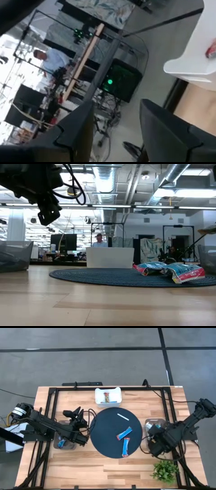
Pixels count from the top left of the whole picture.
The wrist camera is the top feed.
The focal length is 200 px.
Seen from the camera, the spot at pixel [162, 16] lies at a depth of 10ft.
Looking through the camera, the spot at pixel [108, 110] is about 10ft away.
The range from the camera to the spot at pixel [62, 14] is 17ft.
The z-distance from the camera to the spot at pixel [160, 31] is 10ft.
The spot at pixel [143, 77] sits 9ft from the camera.
